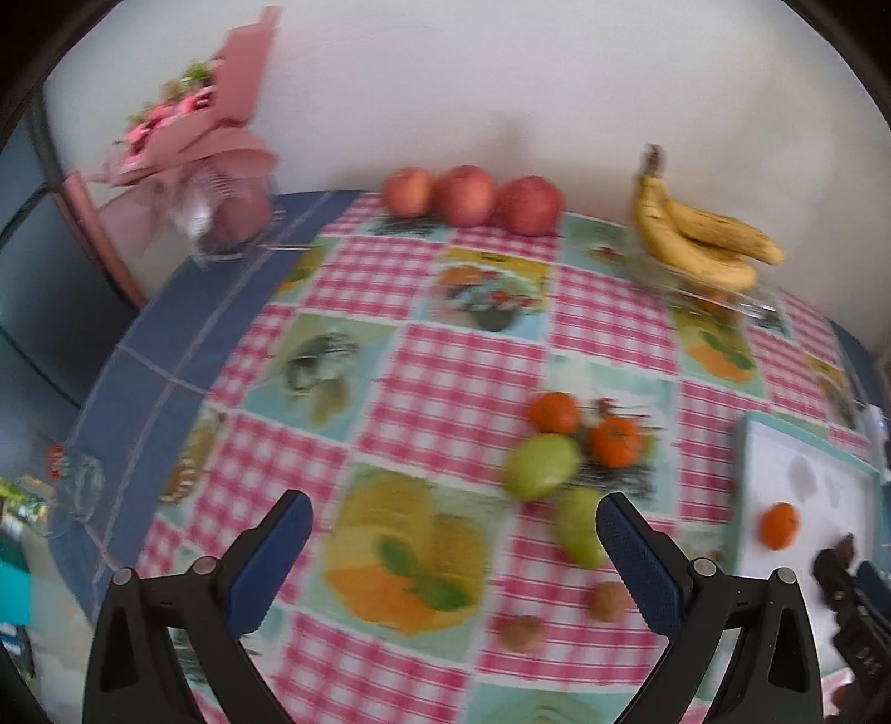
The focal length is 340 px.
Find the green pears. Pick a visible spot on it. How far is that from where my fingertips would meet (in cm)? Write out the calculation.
Where the fingertips would meet: at (450, 481), depth ≈ 13.1 cm
Green pears: at (543, 465), depth ≈ 19.6 cm
Ahead = object depth - fingertip depth = 19.6 - 13.1 = 6.5 cm
Right of the fingertips ≈ 5.5 cm
Down from the fingertips ≈ 0.9 cm
Total distance = sqrt(ahead^2 + right^2 + down^2) = sqrt(6.5^2 + 5.5^2 + 0.9^2) = 8.6 cm
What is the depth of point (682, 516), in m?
0.200
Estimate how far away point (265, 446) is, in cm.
24.6
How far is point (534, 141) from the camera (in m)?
0.340
